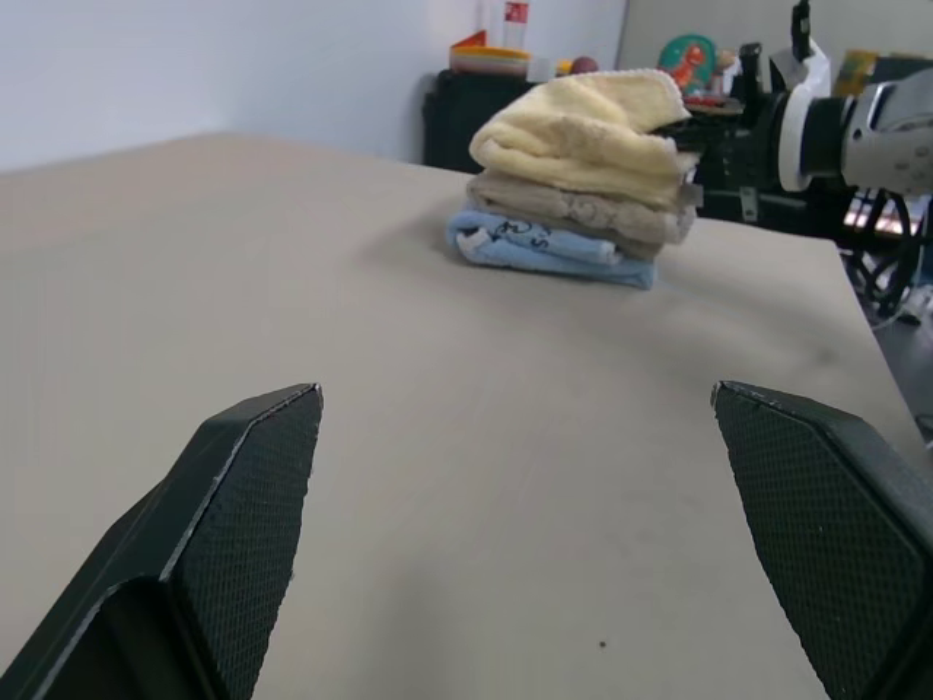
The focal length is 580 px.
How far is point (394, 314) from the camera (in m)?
0.363
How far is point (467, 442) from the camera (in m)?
0.254
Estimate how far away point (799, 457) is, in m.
0.077
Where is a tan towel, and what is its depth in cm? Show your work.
Position in the image: (591, 215)
Endpoints: (467, 191), (688, 229)
Span in the image = √((688 − 467)² + (229 − 191)²) = 224 px
True span ≈ 17.0 cm
Depth = focal length × true span ÷ span in the image = 580 × 17.0 ÷ 224 = 44.0 cm
